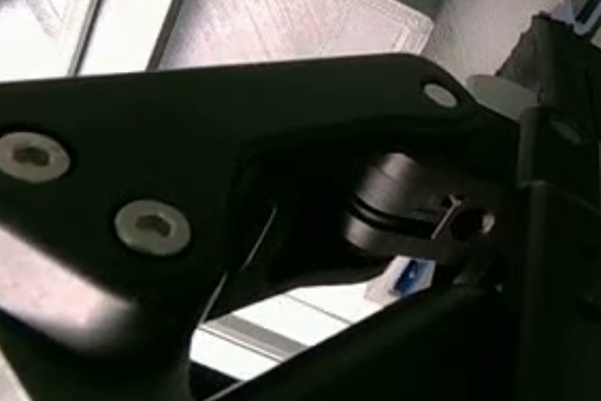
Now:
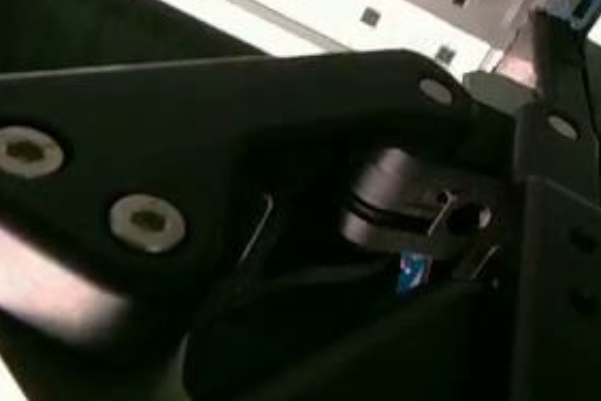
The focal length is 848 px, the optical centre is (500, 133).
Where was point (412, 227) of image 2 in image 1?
moved
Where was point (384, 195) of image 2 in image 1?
moved
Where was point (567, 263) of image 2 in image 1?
on the gripper
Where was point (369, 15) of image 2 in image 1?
hidden
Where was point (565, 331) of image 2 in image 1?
on the gripper
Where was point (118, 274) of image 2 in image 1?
on the gripper
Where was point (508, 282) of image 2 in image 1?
on the gripper
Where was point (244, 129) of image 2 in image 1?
on the gripper
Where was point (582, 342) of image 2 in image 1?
on the gripper
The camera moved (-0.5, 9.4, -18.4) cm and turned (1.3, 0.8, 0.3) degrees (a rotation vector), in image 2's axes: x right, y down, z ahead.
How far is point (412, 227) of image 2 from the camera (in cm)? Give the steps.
Match in image 1: it moved, so can't triangulate
Depth by eye ≈ 11.6 cm
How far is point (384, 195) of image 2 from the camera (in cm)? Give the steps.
Match in image 1: it moved, so can't triangulate
Depth by eye ≈ 11.2 cm
